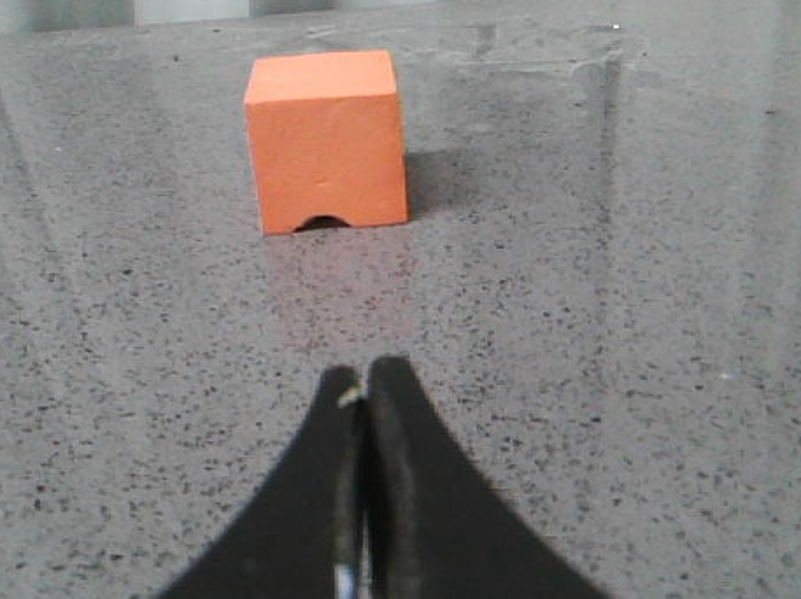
### Would the hand remain short of the orange block following a 10 cm forward move along its axis?
Yes

### How far do I need to slide sideways to line up with the orange block?
2 cm left.

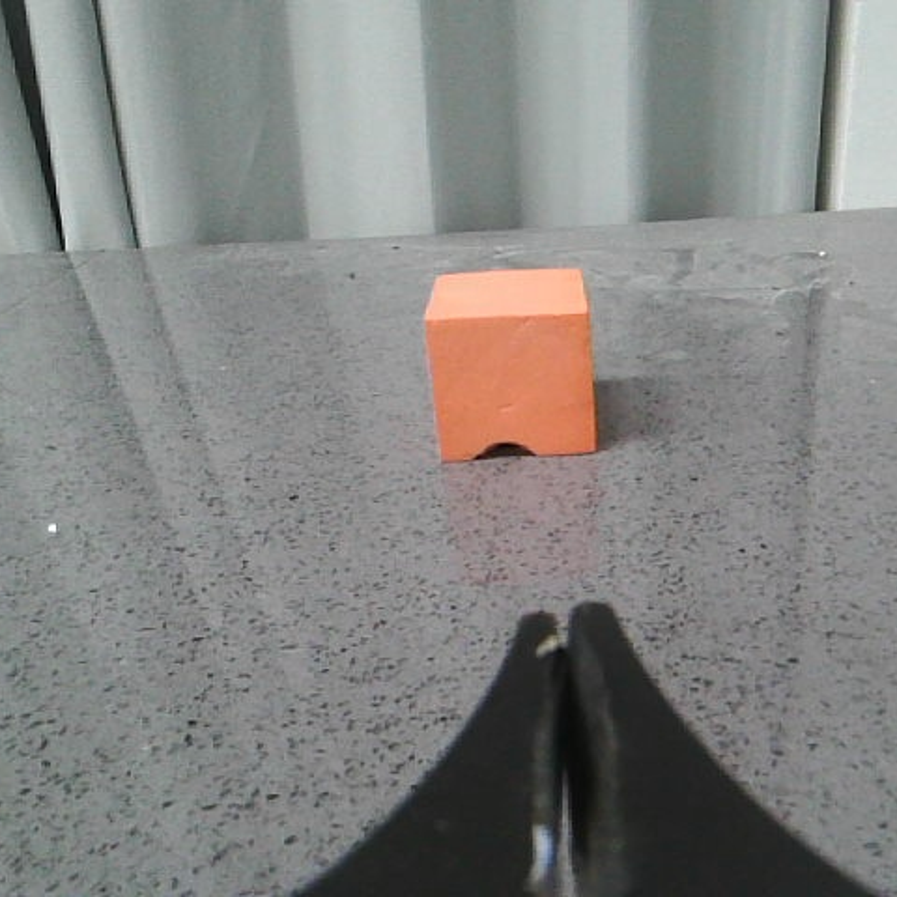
### Would the hand remain short of the orange cube near (509, 361) following a 10 cm forward move along its axis?
Yes

